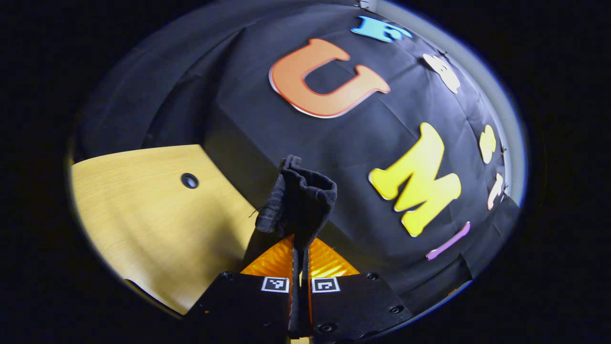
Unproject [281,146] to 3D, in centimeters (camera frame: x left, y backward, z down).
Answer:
(6.0, -39.4, -8.4)

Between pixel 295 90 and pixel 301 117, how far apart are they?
0.100 m

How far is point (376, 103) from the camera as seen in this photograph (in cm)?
35.9

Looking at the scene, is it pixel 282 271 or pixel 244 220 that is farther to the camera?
pixel 244 220

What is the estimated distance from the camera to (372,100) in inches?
14.08

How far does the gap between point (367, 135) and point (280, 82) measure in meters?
0.303

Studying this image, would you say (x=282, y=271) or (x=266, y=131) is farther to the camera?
(x=266, y=131)

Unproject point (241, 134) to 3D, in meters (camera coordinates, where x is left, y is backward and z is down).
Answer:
(0.178, -0.394, -0.128)

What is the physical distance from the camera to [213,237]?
26.6 centimetres

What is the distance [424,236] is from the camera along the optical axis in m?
0.414

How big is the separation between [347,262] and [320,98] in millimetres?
415

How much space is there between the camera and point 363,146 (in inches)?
15.05

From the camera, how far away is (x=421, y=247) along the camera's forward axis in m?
0.427

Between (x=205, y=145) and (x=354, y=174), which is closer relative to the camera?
(x=354, y=174)

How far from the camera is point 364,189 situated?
1.312 feet

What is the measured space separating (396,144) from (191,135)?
710mm

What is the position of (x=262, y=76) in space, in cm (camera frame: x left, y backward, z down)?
(12.5, -36.1, -33.9)

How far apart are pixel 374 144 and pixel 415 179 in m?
0.187

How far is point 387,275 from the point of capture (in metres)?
0.497

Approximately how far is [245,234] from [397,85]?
0.686m

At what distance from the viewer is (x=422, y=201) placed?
38.9 centimetres
